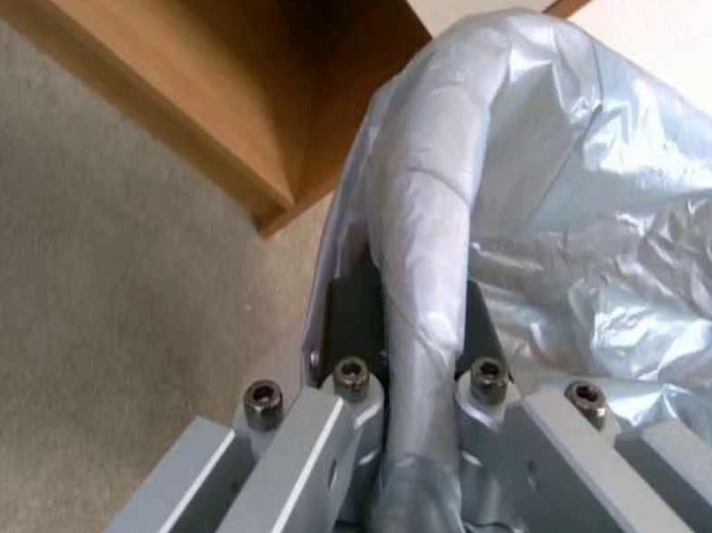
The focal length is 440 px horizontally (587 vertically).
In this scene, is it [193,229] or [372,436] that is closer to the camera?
[372,436]

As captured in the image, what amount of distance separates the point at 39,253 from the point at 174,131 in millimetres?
144

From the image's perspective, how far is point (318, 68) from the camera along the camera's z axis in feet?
1.79

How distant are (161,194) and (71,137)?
84 millimetres

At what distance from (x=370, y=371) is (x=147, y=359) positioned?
0.35 m

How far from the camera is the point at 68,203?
0.37 meters

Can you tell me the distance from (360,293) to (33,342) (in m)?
0.33

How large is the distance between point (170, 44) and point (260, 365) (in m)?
0.25

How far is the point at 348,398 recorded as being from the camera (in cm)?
9.8

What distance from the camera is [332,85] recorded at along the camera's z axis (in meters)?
0.51

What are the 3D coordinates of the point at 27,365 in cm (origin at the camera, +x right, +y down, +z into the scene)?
(-24.7, 5.6, 32.8)

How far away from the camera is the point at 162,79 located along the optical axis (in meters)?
0.39

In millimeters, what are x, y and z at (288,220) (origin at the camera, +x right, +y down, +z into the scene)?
(-74, -38, 485)

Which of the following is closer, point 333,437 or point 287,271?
point 333,437

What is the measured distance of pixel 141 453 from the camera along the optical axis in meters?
0.37

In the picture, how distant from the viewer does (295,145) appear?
490mm

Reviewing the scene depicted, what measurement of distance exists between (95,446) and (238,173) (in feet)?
0.72

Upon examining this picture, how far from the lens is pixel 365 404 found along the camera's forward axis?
9.6 centimetres

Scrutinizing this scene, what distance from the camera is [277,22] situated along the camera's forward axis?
1.677 ft

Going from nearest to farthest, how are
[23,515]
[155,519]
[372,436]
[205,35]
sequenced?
[155,519]
[372,436]
[23,515]
[205,35]

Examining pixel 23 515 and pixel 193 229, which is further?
pixel 193 229

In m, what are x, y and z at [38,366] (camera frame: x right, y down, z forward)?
(-0.242, 0.057, 0.333)

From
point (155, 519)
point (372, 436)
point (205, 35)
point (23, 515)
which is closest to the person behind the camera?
point (155, 519)
